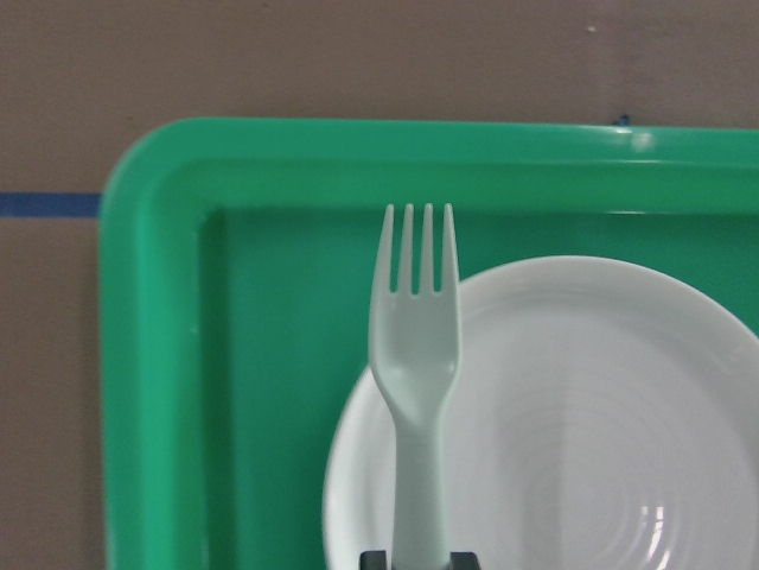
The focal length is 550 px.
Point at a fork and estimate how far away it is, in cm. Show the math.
Pixel: (413, 356)
Edges: (377, 387), (452, 387)
Apparent span = 452 - 377 = 75 px
True span ≈ 2.0 cm
Depth = focal length * true span / apparent span = 550 * 2.0 / 75 = 14.7 cm
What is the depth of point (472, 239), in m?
0.218
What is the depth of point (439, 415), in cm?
14.5
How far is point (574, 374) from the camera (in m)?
0.215
